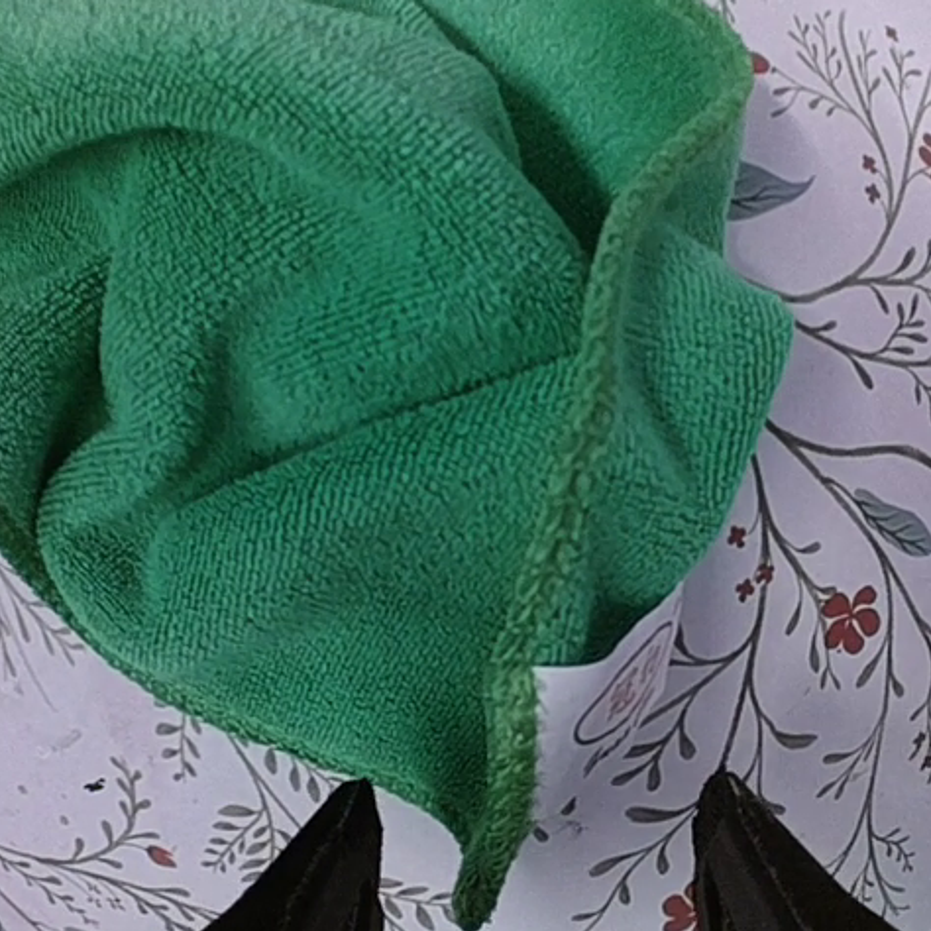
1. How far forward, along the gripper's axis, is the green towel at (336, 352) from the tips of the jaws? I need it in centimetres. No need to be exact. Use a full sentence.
Along the tool axis, the green towel sits beyond the tool tip by 2 centimetres.
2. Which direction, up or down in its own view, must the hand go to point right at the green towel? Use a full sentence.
Judging by the wrist camera, the tool tip reaches alignment with the green towel by moving up.
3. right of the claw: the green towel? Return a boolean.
false
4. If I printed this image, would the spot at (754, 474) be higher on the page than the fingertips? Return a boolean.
True.
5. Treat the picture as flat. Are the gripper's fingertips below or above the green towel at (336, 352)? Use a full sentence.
The gripper's fingertips appear below the green towel at (336, 352) in the picture.
